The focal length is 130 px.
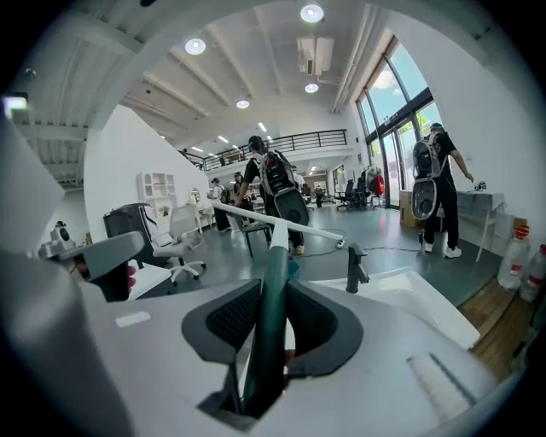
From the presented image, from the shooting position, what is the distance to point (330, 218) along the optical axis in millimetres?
3287

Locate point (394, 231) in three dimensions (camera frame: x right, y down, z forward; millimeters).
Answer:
(2121, 267, 1797)

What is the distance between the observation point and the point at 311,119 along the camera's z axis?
5024mm

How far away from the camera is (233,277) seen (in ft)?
4.41

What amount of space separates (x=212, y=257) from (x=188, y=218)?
0.79 m

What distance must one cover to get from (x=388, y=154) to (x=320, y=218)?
9.894 ft

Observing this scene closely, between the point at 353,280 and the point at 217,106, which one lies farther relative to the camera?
the point at 217,106

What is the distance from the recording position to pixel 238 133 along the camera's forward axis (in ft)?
18.83

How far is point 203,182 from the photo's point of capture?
4.62m

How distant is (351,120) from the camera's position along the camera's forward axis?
411.2 cm

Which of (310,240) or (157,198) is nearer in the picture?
(310,240)

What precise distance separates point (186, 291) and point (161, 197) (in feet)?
9.43

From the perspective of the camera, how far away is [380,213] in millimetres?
2992

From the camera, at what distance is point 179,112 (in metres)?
4.12

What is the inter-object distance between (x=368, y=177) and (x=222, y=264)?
4701 millimetres

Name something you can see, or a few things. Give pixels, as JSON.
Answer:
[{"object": "long white blade", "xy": [281, 224]}, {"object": "dark green handle", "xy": [270, 329]}]

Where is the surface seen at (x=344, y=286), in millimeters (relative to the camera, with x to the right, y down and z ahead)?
(253, 257, 407)
